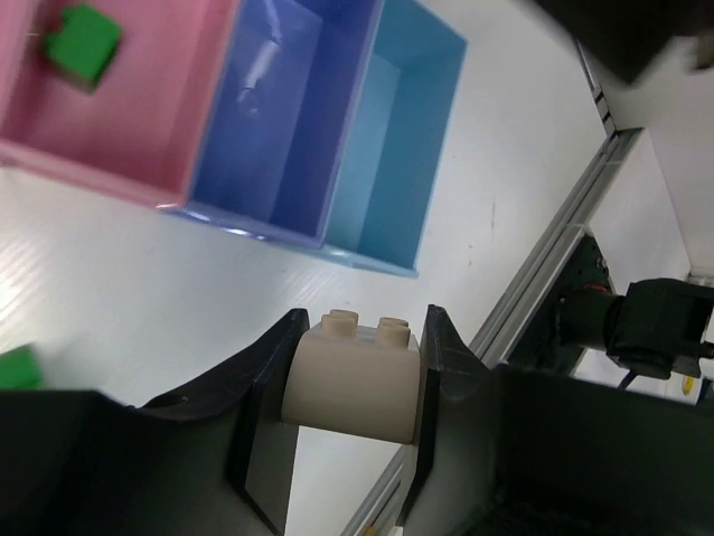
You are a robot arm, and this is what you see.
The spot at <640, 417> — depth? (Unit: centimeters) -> 3.4 cm
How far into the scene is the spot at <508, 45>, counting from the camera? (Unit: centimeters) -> 42.8 cm
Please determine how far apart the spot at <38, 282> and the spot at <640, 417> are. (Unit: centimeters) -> 27.7 cm
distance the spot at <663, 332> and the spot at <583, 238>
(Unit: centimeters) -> 16.0 cm
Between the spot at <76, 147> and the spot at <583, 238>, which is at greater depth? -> The spot at <583, 238>
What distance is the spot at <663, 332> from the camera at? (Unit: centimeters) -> 38.5 cm
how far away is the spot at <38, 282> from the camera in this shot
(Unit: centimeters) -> 23.3 cm
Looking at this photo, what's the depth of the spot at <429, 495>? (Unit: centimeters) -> 6.8 cm
